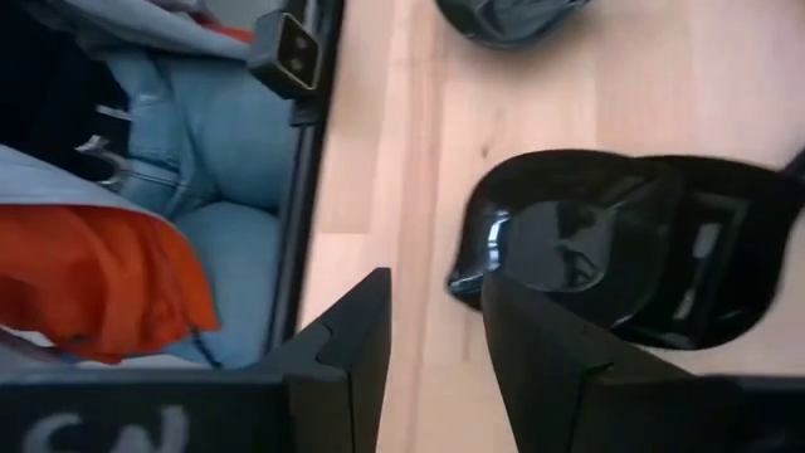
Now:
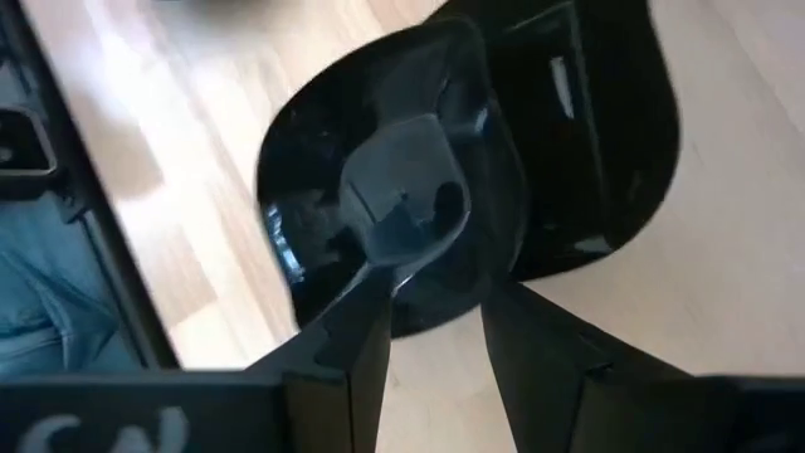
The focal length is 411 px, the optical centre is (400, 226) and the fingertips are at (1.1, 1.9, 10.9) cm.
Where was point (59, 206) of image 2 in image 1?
[292, 112]
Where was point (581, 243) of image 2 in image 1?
[669, 334]
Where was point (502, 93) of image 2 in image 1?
[673, 228]
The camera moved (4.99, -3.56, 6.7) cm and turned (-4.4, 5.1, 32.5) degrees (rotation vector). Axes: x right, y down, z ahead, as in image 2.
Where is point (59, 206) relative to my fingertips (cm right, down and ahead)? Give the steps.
In image 1: (292, 112)
Lens distortion: small
Corrected for the turn = (292, 112) rotated by (4.4, -5.1, -32.5) degrees = (195, 166)
Parallax in x = 195 - 59 = 136 px
Pixels from centre = 195 - 400 = -205 px
Depth = (focal length * move right - pixels from centre * move ahead) / parallax = (411 * 4.99 - (-205) * 6.7) / 136 = (2050.89 - (-1373.5)) / 136 = 3424.39 / 136 = 25.2 cm
Right of the camera ≈ -21.2 cm
Down from the camera ≈ -1.2 cm
Offset = (right, down, depth) - fingertips = (-21.2, -1.2, 25.2) - (1.1, 1.9, 10.9) = (-22.3, -3.1, 14.3) cm
Between the fingers? no
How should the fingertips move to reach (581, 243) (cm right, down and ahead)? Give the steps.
In image 1: (669, 334)
Lens distortion: small
Corrected for the turn = (669, 334) rotated by (4.4, -5.1, -32.5) degrees = (627, 156)
Parallax in y = 156 - 243 = -87 px
Pixels from centre = 156 - 226 = -70 px
Depth = (focal length * move down - pixels from centre * move ahead) / parallax = (411 * (-3.56) - (-70) * 6.7) / (-87) = (-1463.16 - (-469)) / (-87) = -994.16 / (-87) = 11.4 cm
Right of the camera = (x - centre x) * depth / focal length = (581 - 400) * 11.4 / 411 = 5.0 cm
Down from the camera = (y - centre y) * depth / focal length = (243 - 226) * 11.4 / 411 = 0.5 cm
Offset = (right, down, depth) - fingertips = (5.0, 0.5, 11.4) - (1.1, 1.9, 10.9) = (3.9, -1.4, 0.5) cm
Between the fingers? maybe
